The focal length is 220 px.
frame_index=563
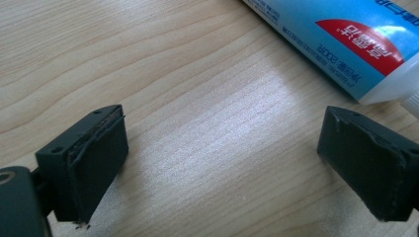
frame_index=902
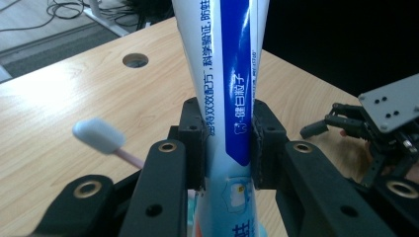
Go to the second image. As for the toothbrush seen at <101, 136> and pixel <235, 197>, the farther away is the toothbrush seen at <101, 136>.
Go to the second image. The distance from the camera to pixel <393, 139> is 0.251 m.
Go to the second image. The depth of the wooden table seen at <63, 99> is 0.333 m.
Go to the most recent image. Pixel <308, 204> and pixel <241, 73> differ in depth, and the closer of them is pixel <308, 204>.
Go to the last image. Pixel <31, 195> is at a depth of 0.239 m.
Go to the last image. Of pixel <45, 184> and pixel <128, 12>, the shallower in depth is pixel <45, 184>.
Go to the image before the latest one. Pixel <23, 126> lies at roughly 0.104 m from the camera.
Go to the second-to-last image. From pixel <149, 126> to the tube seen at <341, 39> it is 0.097 m.
